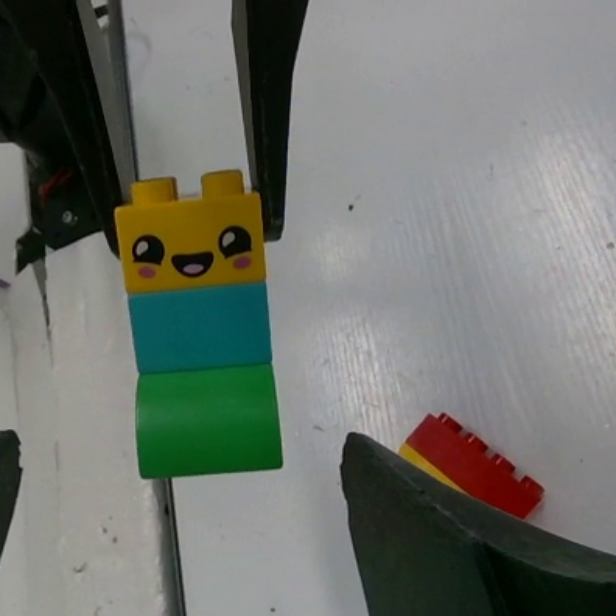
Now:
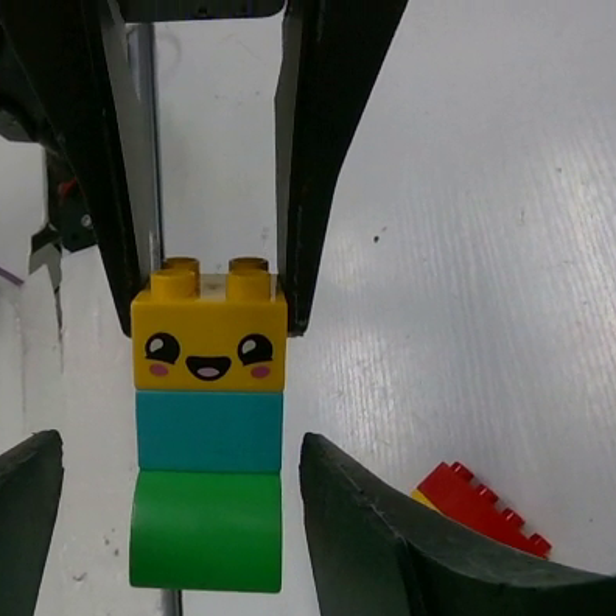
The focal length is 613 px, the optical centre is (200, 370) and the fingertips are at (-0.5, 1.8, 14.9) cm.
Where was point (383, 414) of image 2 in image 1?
[369, 377]
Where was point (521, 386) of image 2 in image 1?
[503, 335]
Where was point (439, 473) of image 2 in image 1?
[426, 425]
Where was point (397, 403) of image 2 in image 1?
[382, 365]
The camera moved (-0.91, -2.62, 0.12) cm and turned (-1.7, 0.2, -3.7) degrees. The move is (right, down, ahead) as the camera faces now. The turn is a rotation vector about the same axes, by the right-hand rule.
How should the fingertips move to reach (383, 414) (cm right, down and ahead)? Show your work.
Same point in image 1: (369, 377)
Lens distortion: small
With the camera's turn undone = (369, 377) rotated by (1.7, -0.2, 3.7) degrees = (366, 370)
Disparity in y = 370 - 414 = -44 px
Pixels from centre = 370 - 370 = 0 px
Depth = (focal length * move down - pixels from centre * move ahead) / disparity = (613 * (-2.62) - 0 * 0.12) / (-44) = (-1606.06 - 0) / (-44) = -1606.06 / (-44) = 36.5 cm
Right of the camera = (x - centre x) * depth / focal length = (383 - 200) * 36.5 / 613 = 10.9 cm
Down from the camera = (y - centre y) * depth / focal length = (414 - 370) * 36.5 / 613 = 2.6 cm
Offset = (right, down, depth) - fingertips = (10.9, 2.6, 36.5) - (-0.5, 1.8, 14.9) = (11.4, 0.8, 21.6) cm
Between the fingers? no
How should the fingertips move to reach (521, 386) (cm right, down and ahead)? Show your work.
Same point in image 1: (503, 335)
Lens distortion: small
With the camera's turn undone = (503, 335) rotated by (1.7, -0.2, 3.7) degrees = (503, 336)
Disparity in y = 336 - 386 = -50 px
Pixels from centre = 336 - 370 = -34 px
Depth = (focal length * move down - pixels from centre * move ahead) / disparity = (613 * (-2.62) - (-34) * 0.12) / (-50) = (-1606.06 - (-4.08)) / (-50) = -1601.98 / (-50) = 32.0 cm
Right of the camera = (x - centre x) * depth / focal length = (521 - 200) * 32.0 / 613 = 16.8 cm
Down from the camera = (y - centre y) * depth / focal length = (386 - 370) * 32.0 / 613 = 0.8 cm
Offset = (right, down, depth) - fingertips = (16.8, 0.8, 32.0) - (-0.5, 1.8, 14.9) = (17.3, -1.0, 17.1) cm
Between the fingers? no
